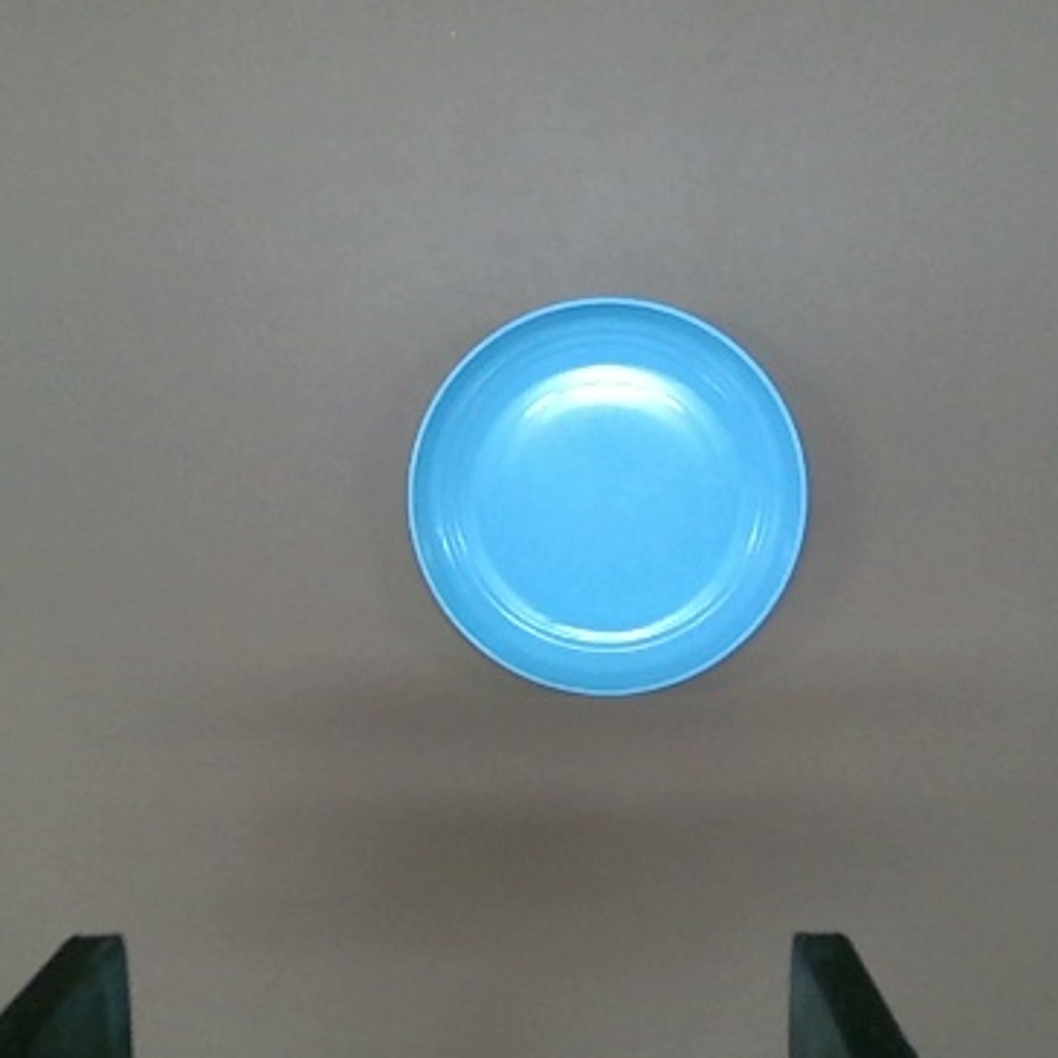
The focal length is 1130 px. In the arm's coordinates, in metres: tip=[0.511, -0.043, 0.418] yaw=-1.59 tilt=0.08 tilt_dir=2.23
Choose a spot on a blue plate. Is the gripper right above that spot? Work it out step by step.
Blue plate: at (610, 494)
Going straight down, the gripper lands at: (565, 542)
Offset right in the image ≈ 0.024 m
Offset up in the image ≈ 0.024 m
Image right, in the arm's axes = (cos(yaw), sin(yaw)) = (cos(-1.59), sin(-1.59)) = (-0.019, -1.000)
Image up, in the arm's axes = (-sin(yaw), cos(yaw)) = (1.000, -0.019)
Move = offset right * image right + offset up * image up = 0.024 * (-0.019, -1.000) + 0.024 * (1.000, -0.019) = (0.024, -0.024) m
Goal = tip + move = (0.511, -0.043) + (0.024, -0.024) = (0.535, -0.067) m
Length of the move = sqrt(0.024^2 + (-0.024)^2) = 0.034 m
Lined up (within 0.02 m)? 0.034 >= 0.02, so no
